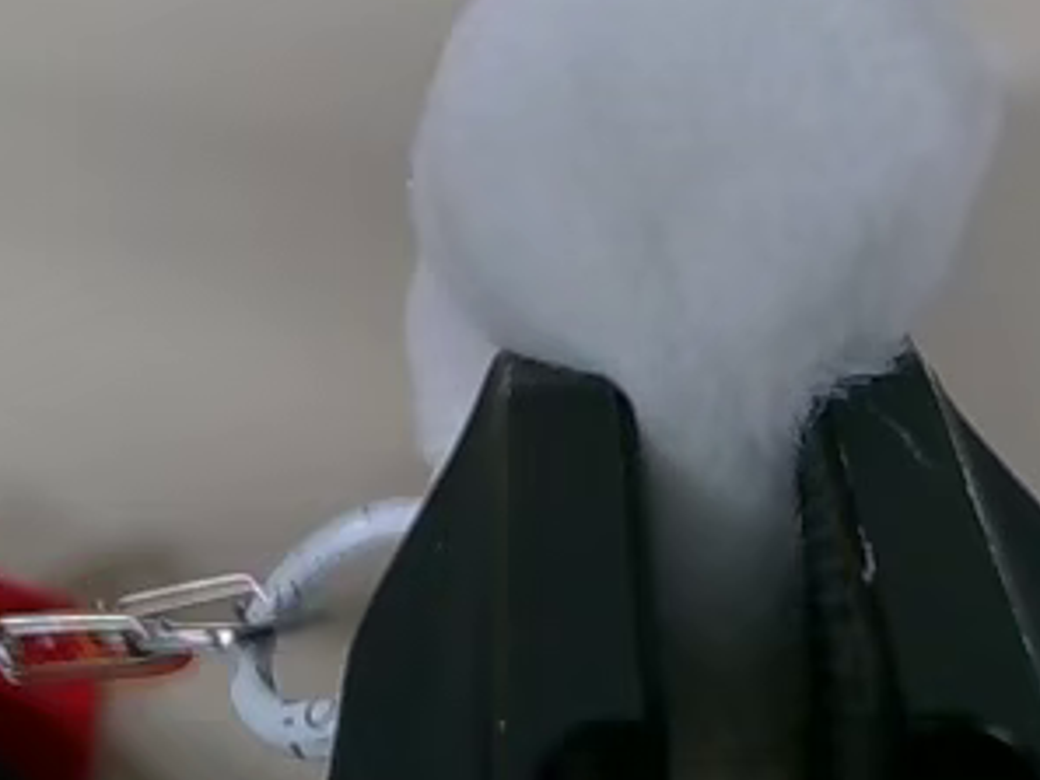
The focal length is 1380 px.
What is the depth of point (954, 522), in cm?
6.8
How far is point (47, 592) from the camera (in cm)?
14.2
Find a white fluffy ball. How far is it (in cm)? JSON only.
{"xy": [705, 131], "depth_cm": 8.1}
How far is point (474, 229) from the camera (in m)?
0.09
